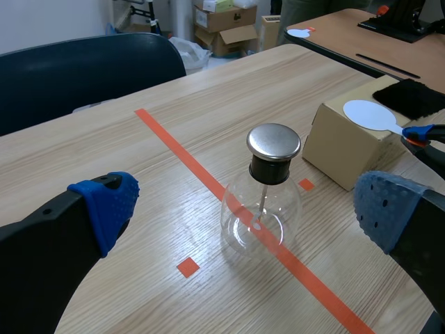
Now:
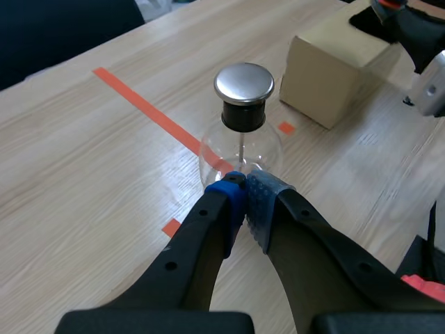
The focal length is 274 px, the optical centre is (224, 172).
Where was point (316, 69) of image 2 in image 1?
[339, 134]
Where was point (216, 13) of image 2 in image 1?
[251, 73]
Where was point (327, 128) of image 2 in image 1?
[346, 190]
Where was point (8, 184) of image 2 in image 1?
[43, 203]
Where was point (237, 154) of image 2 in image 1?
[258, 204]
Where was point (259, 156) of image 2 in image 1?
[279, 208]
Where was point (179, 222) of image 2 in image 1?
[194, 261]
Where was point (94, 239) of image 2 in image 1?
[111, 267]
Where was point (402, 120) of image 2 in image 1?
hidden
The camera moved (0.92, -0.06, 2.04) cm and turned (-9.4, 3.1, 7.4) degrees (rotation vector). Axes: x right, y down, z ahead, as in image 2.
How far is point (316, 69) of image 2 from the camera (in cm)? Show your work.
Match in image 1: (339, 134)
Lens distortion: small
Without the rotation = (339, 134) rotated by (9.4, -3.1, -7.4) degrees = (317, 74)
Shift in y = 74 - 69 = 5 px, too small to triangulate
Estimated depth: about 35.3 cm
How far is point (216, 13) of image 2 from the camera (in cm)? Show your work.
Match in image 1: (251, 73)
Lens distortion: small
Without the rotation = (251, 73) rotated by (9.4, -3.1, -7.4) degrees = (221, 17)
Shift in x = 221 - 216 = 5 px, too small to triangulate
Estimated depth: about 58.5 cm
